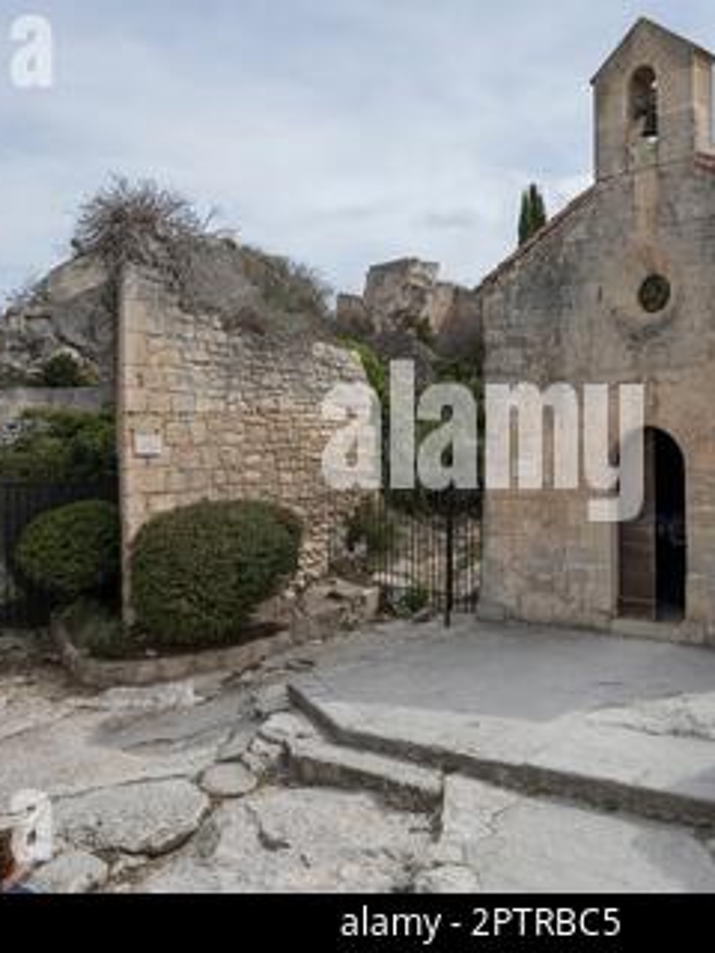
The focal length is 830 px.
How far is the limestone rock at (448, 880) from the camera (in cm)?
422.7
